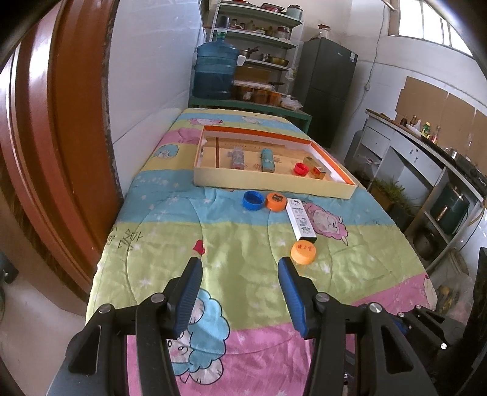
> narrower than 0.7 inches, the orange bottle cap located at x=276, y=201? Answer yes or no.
no
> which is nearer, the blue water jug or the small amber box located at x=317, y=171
the small amber box
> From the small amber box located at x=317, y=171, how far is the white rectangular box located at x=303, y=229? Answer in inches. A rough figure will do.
7 inches
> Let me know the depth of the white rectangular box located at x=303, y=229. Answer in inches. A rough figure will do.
9 inches
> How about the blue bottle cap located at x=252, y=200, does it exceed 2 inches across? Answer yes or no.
no
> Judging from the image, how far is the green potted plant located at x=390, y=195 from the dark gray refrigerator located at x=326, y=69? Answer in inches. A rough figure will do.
62 inches
